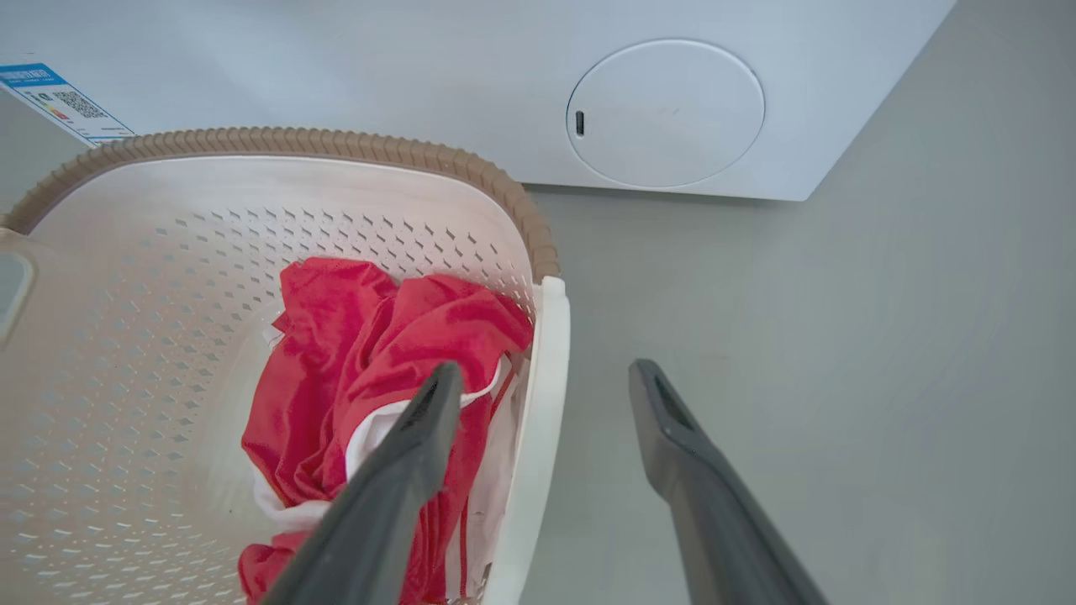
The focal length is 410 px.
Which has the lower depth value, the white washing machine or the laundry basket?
the laundry basket

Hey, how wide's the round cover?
10.7 centimetres

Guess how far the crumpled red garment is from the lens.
23.6 centimetres

